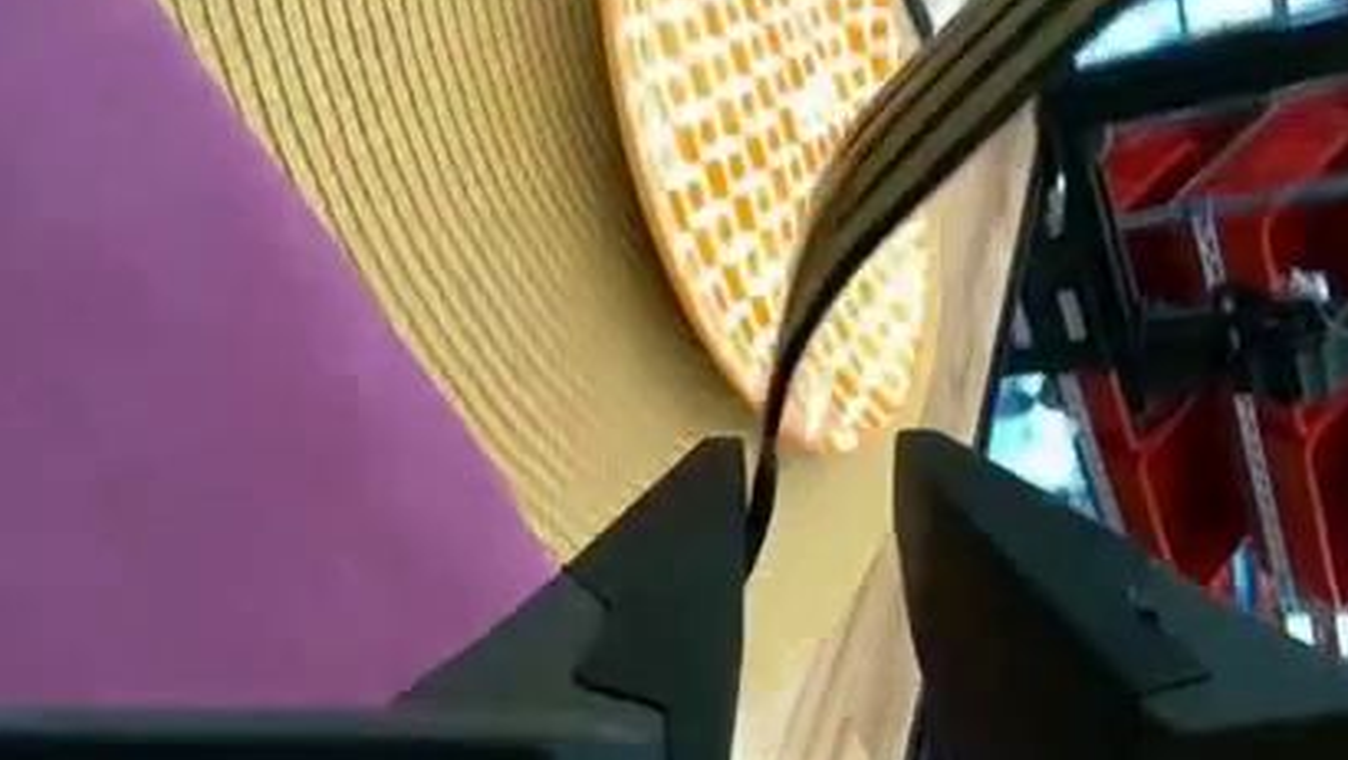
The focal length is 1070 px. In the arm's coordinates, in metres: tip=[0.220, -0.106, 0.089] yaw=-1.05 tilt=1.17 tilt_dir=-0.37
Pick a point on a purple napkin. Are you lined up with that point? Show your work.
Purple napkin: at (87, 475)
Going straight down, the gripper lands at: (191, 513)
Error right in the picture ≈ -0.017 m
Error up in the picture ≈ 0.005 m
Picture right, in the arm's axes = (cos(yaw), sin(yaw)) = (cos(-1.05), sin(-1.05)) = (0.498, -0.867)
Picture up, in the arm's axes = (-sin(yaw), cos(yaw)) = (0.867, 0.498)
Move = error right · picture right + error up · picture up = -0.017 · (0.498, -0.867) + 0.005 · (0.867, 0.498) = (-0.004, 0.017) m
New position = tip + move = (0.220, -0.106) + (-0.004, 0.017) = (0.216, -0.089) m
Length of the move = √((-0.004)² + 0.017²) = 0.017 m
Lined up (within 0.02 m)? 0.017 < 0.02, so yes
